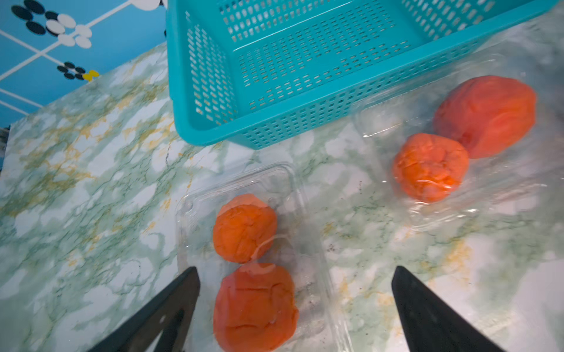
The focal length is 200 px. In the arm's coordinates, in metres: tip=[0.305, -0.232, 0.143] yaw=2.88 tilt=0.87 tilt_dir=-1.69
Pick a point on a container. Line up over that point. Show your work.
Container: at (296, 252)
Spot straight below the gripper: (311, 261)
Error right in the image ≈ -0.017 m
Error up in the image ≈ 0.010 m
Image right, in the arm's axes = (cos(yaw), sin(yaw)) = (cos(2.88), sin(2.88)) = (-0.966, 0.259)
Image up, in the arm's axes = (-sin(yaw), cos(yaw)) = (-0.259, -0.966)
Move = error right * image right + error up * image up = -0.017 * (-0.966, 0.259) + 0.010 * (-0.259, -0.966) = (0.014, -0.014) m
Target = tip + move = (0.305, -0.232) + (0.014, -0.014) = (0.319, -0.246) m
Distance to move = sqrt(0.014^2 + (-0.014)^2) = 0.01980 m
Already lined up (within 0.02 m)? 0.01980 < 0.02, so yes
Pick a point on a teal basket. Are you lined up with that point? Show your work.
Teal basket: at (273, 65)
Spot straight below the gripper: (311, 261)
Error right in the image ≈ -0.052 m
Error up in the image ≈ 0.276 m
Image right, in the arm's axes = (cos(yaw), sin(yaw)) = (cos(2.88), sin(2.88)) = (-0.966, 0.259)
Image up, in the arm's axes = (-sin(yaw), cos(yaw)) = (-0.259, -0.966)
Move = error right * image right + error up * image up = -0.052 * (-0.966, 0.259) + 0.276 * (-0.259, -0.966) = (-0.021, -0.280) m
Target = tip + move = (0.305, -0.232) + (-0.021, -0.280) = (0.284, -0.512) m
Distance to move = sqrt((-0.021)^2 + (-0.280)^2) = 0.281 m
Lined up (within 0.02 m)? 0.281 >= 0.02, so no
